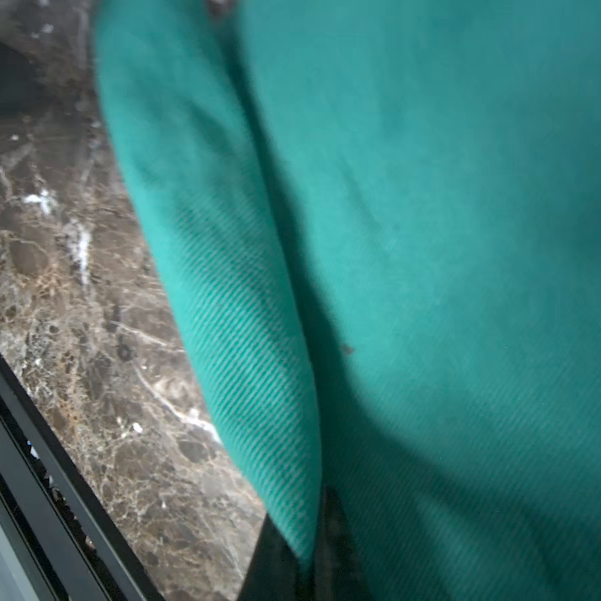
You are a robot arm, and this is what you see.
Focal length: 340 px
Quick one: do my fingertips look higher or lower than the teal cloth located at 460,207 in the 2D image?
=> lower
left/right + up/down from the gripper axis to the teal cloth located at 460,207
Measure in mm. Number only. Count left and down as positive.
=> -42, -69
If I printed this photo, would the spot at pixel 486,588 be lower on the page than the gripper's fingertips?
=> yes
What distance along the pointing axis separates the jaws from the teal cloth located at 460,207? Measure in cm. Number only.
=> 3.0
